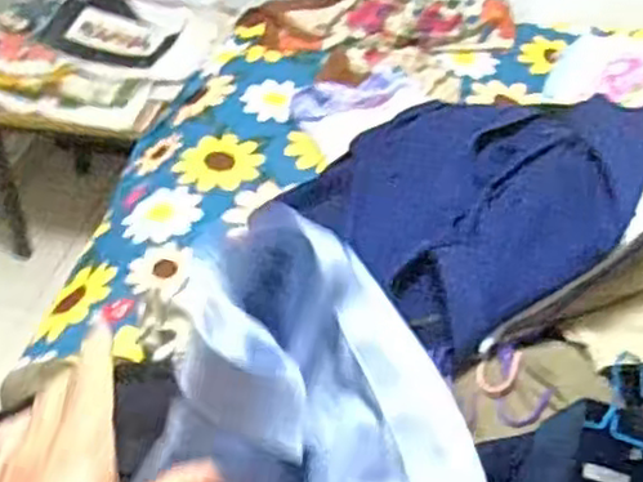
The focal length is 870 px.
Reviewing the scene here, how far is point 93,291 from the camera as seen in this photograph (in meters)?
1.330

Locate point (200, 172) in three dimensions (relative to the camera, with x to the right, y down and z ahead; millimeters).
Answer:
(-205, -118, 1498)

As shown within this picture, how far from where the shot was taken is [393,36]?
1816 mm

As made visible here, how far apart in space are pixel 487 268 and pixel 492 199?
9.6 cm

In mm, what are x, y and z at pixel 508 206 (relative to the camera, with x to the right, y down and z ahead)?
(220, -40, 1018)

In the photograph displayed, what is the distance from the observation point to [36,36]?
192.8cm

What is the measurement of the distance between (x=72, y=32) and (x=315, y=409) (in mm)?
1600

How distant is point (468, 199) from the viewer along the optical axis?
1.058m

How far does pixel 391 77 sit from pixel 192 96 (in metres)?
0.397

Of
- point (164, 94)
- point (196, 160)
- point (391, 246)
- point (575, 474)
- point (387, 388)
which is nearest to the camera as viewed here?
point (387, 388)

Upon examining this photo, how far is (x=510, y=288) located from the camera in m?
0.970

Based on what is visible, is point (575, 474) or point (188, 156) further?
point (188, 156)

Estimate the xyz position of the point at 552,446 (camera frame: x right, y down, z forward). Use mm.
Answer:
(228, 203, 856)

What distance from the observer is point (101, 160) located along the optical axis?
2.264m

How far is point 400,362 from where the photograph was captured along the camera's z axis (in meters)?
0.542

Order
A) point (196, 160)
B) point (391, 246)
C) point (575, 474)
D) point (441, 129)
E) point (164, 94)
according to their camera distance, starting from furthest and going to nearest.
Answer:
point (164, 94) → point (196, 160) → point (441, 129) → point (391, 246) → point (575, 474)

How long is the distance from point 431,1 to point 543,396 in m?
1.215

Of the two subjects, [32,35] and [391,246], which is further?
[32,35]

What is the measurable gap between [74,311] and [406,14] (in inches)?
39.75

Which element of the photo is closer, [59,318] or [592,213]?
[592,213]

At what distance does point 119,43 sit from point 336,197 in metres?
0.977

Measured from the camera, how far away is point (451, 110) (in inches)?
48.48

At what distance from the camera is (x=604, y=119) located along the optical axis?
3.391 ft
